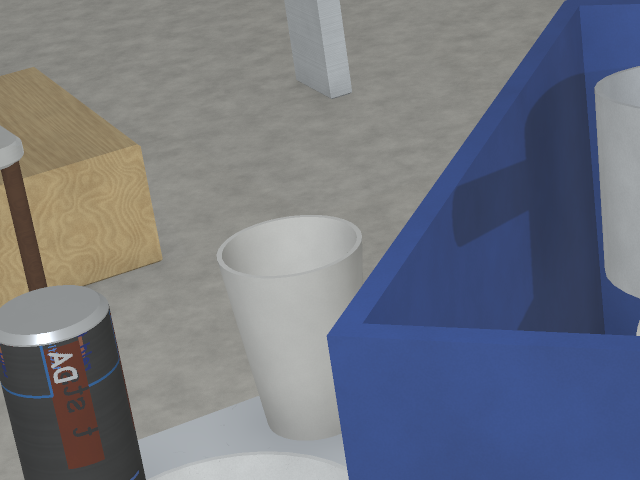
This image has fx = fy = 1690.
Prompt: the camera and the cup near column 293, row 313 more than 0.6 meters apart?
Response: yes

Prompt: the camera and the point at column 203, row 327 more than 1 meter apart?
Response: yes

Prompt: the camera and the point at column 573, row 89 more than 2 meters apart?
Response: no

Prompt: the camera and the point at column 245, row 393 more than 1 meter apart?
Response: yes

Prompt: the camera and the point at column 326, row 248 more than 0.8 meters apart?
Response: yes

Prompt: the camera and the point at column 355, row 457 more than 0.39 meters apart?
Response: yes

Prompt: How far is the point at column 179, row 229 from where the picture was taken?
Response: 3.23 meters

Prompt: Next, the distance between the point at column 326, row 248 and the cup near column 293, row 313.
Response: 0.07 meters

